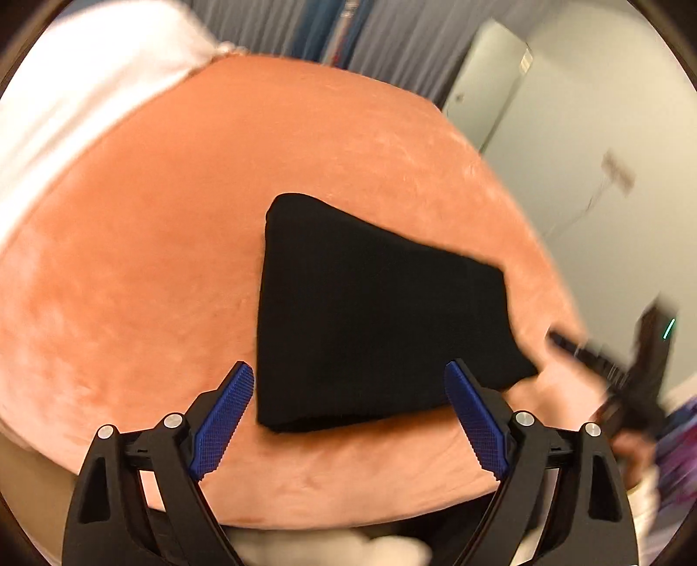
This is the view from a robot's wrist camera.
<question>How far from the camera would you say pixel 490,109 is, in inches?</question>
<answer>72.0 inches</answer>
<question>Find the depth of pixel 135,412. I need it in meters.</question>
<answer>0.151 meters</answer>
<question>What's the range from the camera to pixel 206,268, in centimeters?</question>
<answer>25.4 centimeters</answer>
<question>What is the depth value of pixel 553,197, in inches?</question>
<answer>50.0 inches</answer>
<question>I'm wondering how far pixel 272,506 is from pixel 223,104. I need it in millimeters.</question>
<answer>771 millimeters</answer>
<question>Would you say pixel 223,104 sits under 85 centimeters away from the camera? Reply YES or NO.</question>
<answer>YES</answer>
